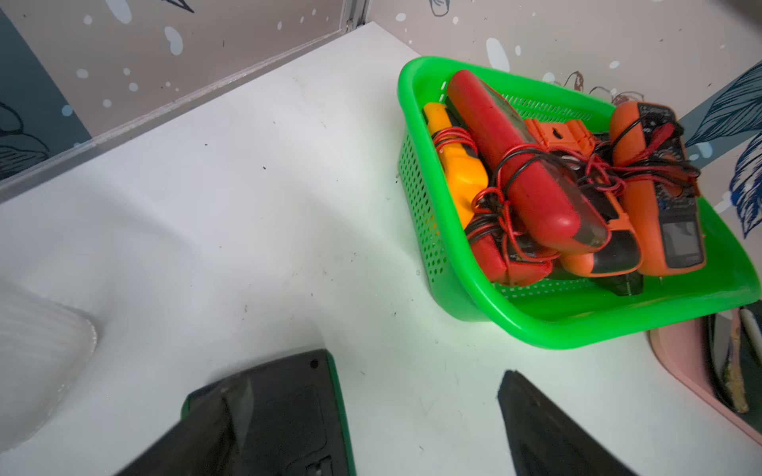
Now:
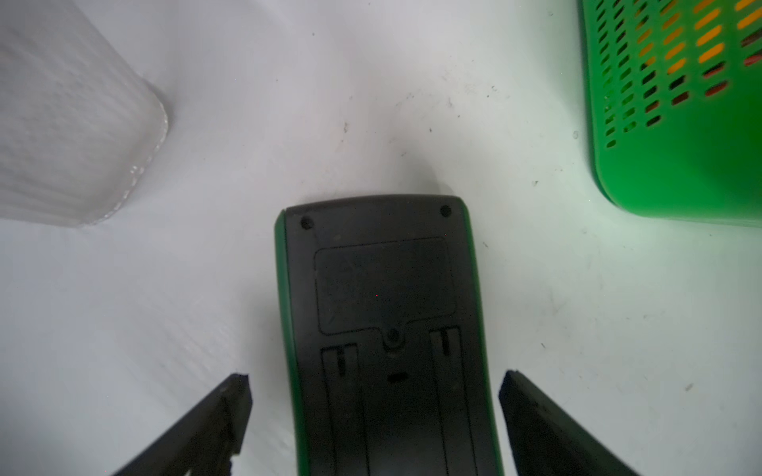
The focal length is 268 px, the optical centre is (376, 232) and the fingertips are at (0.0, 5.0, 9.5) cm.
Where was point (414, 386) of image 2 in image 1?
out of view
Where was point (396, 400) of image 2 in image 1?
out of view
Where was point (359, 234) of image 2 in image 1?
[249, 400]
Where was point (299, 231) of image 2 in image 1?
[199, 411]
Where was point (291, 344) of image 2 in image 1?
out of view
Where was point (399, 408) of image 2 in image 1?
out of view
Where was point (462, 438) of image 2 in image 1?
out of view
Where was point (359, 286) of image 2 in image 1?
[248, 444]
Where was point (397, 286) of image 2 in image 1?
[279, 436]
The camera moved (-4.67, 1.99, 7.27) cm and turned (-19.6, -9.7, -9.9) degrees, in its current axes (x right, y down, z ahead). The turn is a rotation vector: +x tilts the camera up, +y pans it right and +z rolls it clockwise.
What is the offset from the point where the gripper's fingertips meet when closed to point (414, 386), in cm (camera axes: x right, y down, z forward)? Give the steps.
In image 1: out of view, so can't triangulate
Estimated depth ≈ 10.4 cm
Right of the camera ≈ 1.5 cm
Down from the camera ≈ 5.6 cm
Offset = (right, down, depth) - fingertips = (1.5, 5.6, 10.4) - (0.0, 5.0, 9.5) = (1.5, 0.6, 0.9) cm
Is that point where the fingertips would close? maybe
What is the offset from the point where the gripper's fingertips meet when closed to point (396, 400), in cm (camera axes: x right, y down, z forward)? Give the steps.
In image 1: out of view, so can't triangulate
Estimated depth ≈ 10.2 cm
Right of the camera ≈ 0.8 cm
Down from the camera ≈ 6.0 cm
Offset = (right, down, depth) - fingertips = (0.8, 6.0, 10.2) - (0.0, 5.0, 9.5) = (0.8, 1.0, 0.7) cm
Is that point where the fingertips would close? maybe
